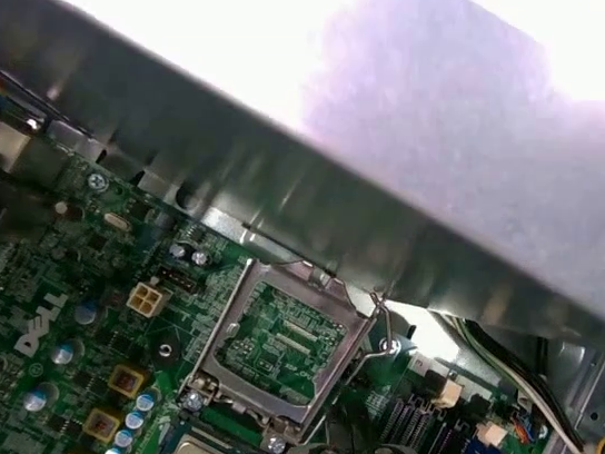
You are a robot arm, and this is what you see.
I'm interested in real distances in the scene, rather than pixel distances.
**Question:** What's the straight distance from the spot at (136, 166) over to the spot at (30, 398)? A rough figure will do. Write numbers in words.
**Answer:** Ninety-six millimetres.

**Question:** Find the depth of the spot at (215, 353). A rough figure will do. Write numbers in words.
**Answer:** One hundred sixty-nine millimetres.

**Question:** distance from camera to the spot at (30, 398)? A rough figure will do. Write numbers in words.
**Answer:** One hundred sixty millimetres.

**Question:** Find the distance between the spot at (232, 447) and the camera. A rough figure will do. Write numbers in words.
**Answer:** One hundred sixty-five millimetres.

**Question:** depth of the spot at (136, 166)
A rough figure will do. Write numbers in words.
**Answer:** One hundred eighty-eight millimetres.

